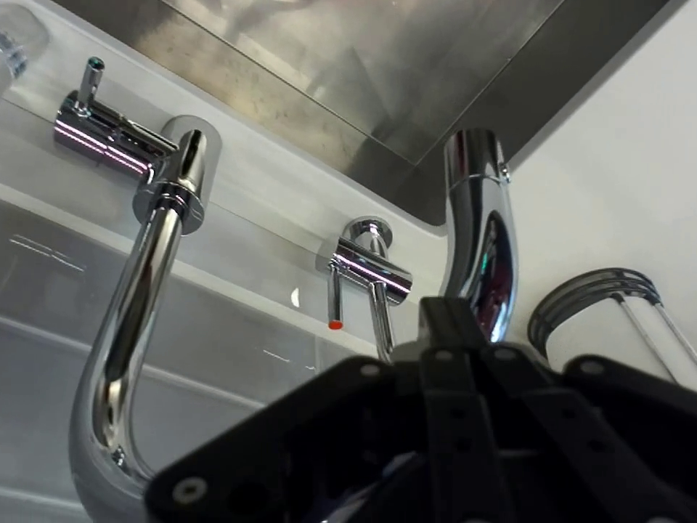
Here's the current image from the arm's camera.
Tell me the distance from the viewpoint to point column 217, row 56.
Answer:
Its depth is about 612 mm.
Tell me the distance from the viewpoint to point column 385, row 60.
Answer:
Its depth is about 639 mm.
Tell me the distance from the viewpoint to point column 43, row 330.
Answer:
Its depth is about 358 mm.
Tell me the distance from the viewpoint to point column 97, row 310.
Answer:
Its depth is about 396 mm.
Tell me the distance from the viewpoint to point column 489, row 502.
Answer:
Its depth is about 73 mm.
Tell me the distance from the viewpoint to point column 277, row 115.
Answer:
Its depth is about 652 mm.
